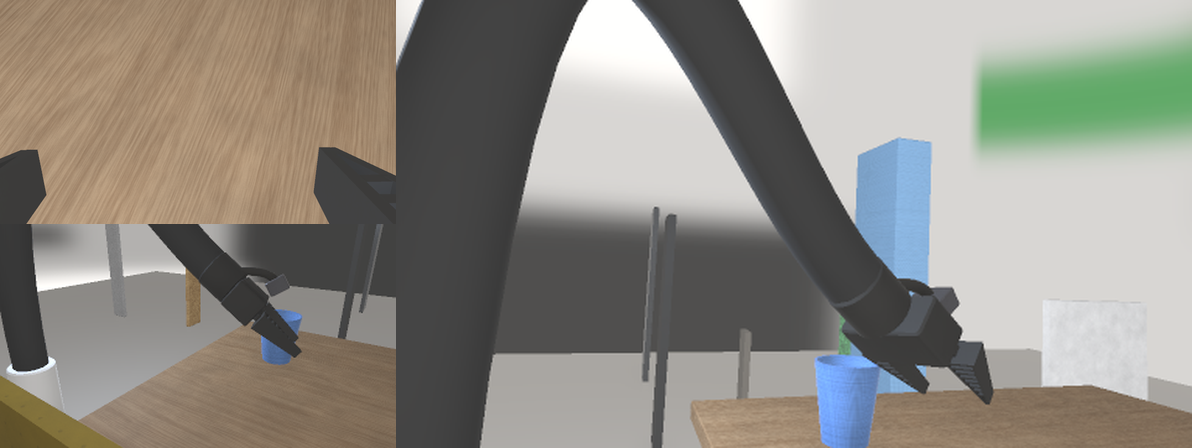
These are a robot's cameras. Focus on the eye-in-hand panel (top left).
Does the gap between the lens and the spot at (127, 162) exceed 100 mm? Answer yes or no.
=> yes
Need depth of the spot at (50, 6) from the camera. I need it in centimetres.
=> 25.7 cm
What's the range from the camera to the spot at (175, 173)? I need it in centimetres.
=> 19.4 cm
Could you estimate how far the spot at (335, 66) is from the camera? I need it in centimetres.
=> 25.0 cm
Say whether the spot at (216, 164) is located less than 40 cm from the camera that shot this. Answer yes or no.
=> yes
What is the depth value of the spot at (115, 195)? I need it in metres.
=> 0.184 m
